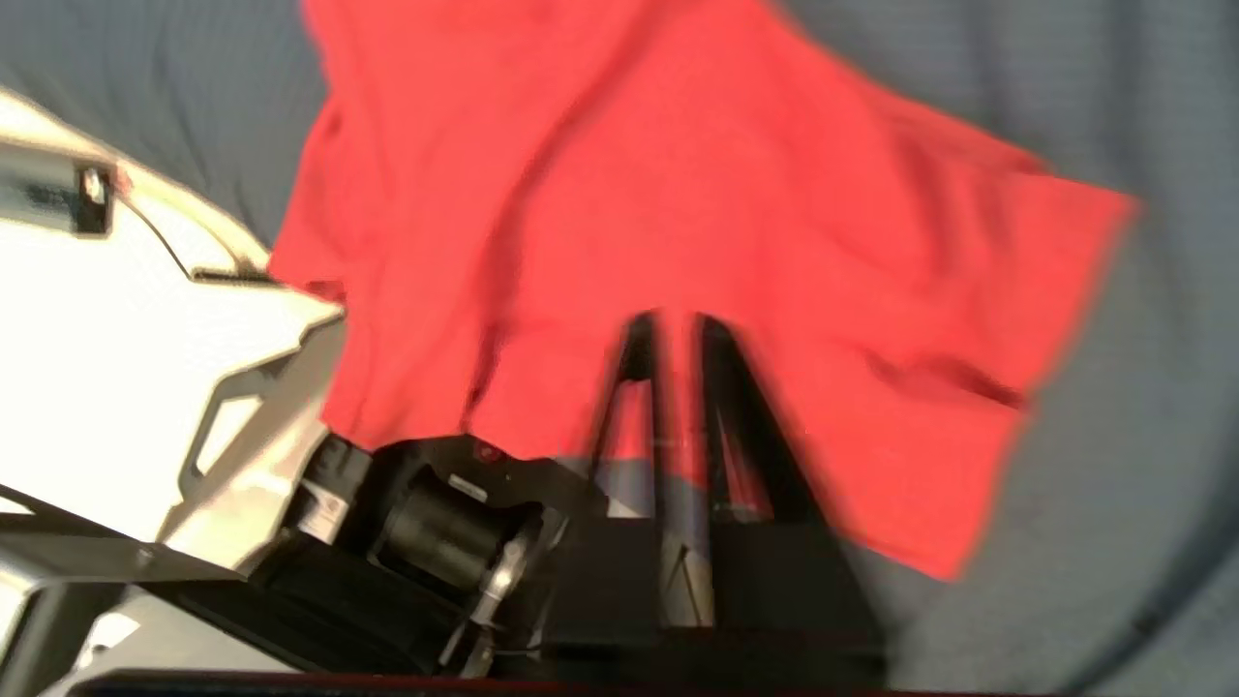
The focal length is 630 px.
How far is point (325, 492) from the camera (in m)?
0.658
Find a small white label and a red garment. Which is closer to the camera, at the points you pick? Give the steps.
Small white label: at (458, 482), depth ≈ 62.1 cm
Red garment: at (587, 163), depth ≈ 21.5 cm
Depths: 21.5 < 62.1
Closer: red garment
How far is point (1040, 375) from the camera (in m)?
0.219
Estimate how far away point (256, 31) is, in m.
0.264
